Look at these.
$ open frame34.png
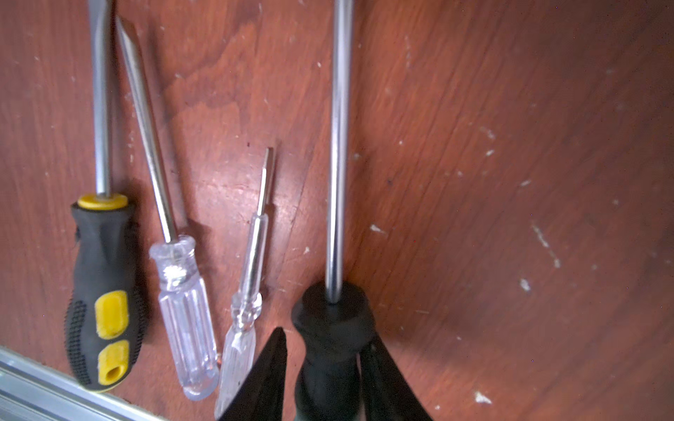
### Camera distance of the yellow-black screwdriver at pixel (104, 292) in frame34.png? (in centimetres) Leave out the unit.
9.5

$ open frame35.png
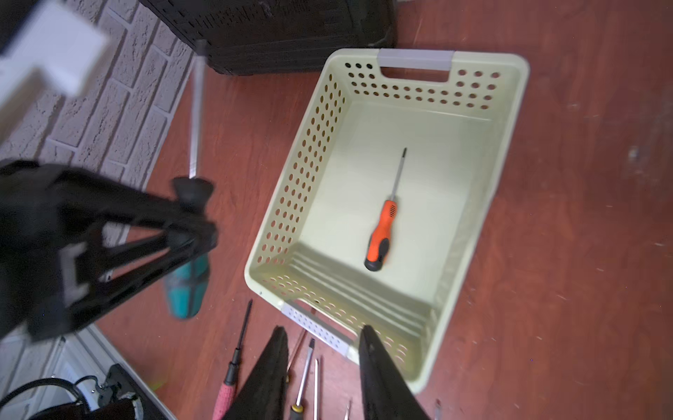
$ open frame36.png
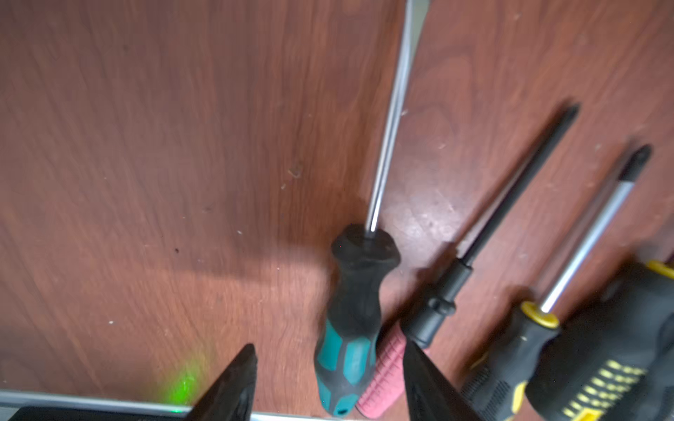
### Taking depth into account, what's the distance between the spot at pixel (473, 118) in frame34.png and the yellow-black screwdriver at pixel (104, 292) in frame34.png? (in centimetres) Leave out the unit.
14.7

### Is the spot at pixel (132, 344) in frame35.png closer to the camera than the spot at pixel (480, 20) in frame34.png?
No

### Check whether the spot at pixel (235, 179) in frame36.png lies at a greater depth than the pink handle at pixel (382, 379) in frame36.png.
No

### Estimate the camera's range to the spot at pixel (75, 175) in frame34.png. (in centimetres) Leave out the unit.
9.6

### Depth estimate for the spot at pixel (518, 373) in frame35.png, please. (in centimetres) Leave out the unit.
23.0

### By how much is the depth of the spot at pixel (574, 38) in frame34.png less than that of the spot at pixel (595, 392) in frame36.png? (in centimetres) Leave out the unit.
5.3

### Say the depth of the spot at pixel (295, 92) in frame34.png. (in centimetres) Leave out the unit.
7.6

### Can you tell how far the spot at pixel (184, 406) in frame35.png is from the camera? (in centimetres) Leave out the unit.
38.1

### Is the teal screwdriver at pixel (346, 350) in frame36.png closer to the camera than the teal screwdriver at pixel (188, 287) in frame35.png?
Yes

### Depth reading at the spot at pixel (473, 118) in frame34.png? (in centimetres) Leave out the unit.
7.2

